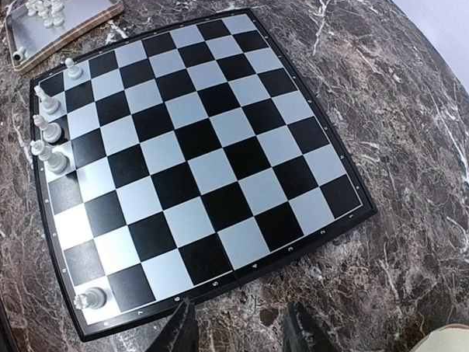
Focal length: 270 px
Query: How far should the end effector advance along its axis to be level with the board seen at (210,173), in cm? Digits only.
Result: 13.4
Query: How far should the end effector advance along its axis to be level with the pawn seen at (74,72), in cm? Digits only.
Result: 18.8
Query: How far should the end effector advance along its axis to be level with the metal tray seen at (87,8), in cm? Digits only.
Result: 29.8
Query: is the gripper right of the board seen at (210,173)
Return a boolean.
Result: true
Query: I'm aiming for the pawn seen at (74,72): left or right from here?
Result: left
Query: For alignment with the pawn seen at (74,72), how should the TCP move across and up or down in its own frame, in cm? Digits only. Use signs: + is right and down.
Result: [-17.2, -8.9]
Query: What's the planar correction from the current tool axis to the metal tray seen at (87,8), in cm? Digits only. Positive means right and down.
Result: [-22.0, -18.3]
